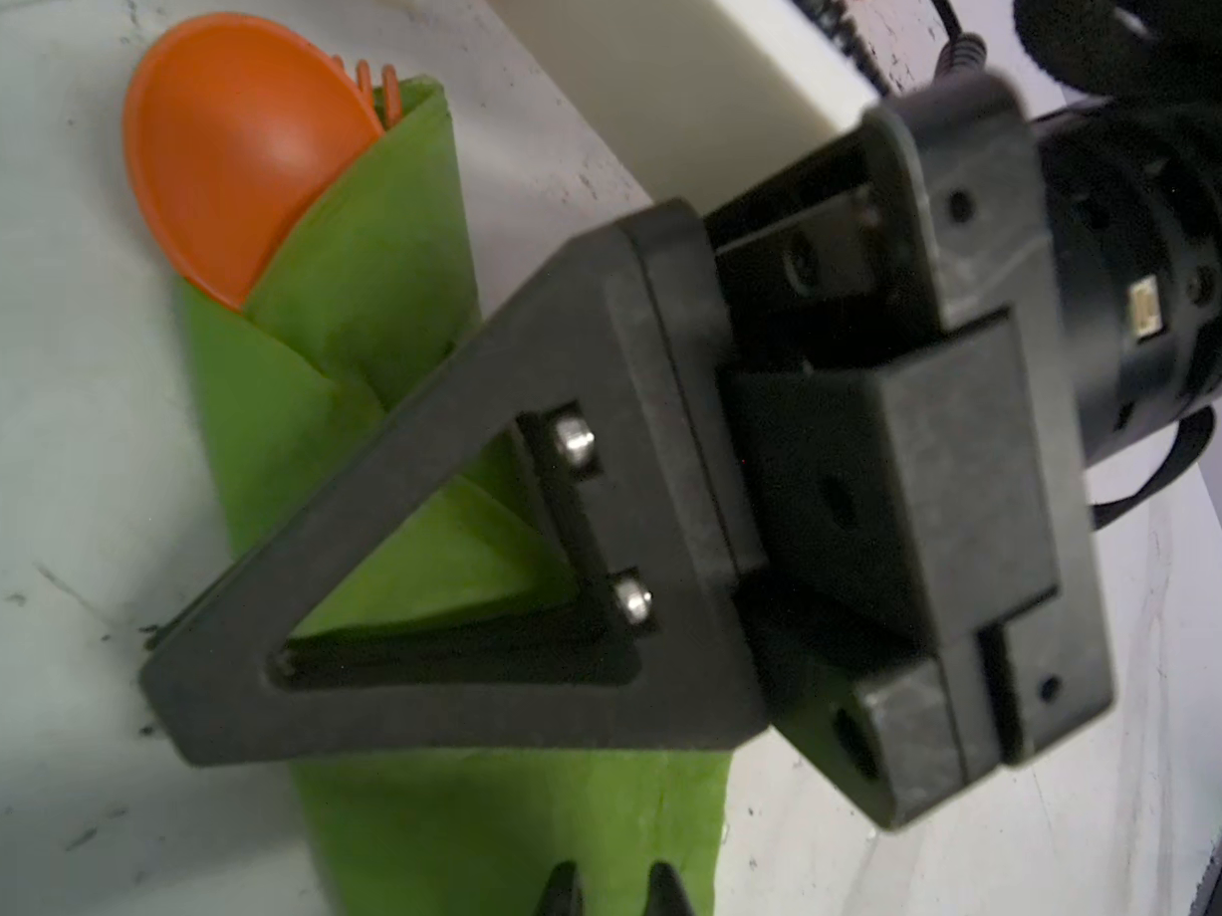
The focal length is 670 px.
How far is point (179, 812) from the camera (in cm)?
9.5
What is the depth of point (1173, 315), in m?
0.096
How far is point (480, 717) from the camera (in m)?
0.092
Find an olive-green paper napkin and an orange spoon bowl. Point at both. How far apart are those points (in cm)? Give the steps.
Olive-green paper napkin: at (357, 274), depth ≈ 11.1 cm
Orange spoon bowl: at (242, 149), depth ≈ 10.8 cm
Offset in the image plane ≈ 2.5 cm
Depth offset = 11.1 − 10.8 = 0.3 cm
Distance = √(offset in the image plane² + depth offset²) = √(2.5² + 0.3²) = 2.5 cm
